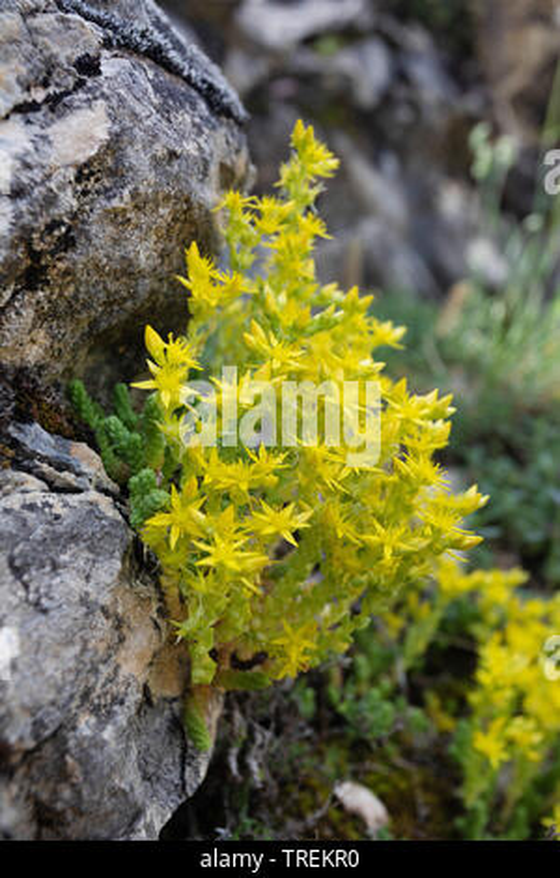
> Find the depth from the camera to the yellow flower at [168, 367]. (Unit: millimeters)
~174mm.
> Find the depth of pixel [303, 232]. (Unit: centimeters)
~20.9cm.
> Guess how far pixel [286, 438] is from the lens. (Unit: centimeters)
~17.7cm.
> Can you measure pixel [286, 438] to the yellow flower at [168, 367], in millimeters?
~27mm.
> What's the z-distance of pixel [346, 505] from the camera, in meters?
~0.186m.
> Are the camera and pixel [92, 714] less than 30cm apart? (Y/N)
Y.
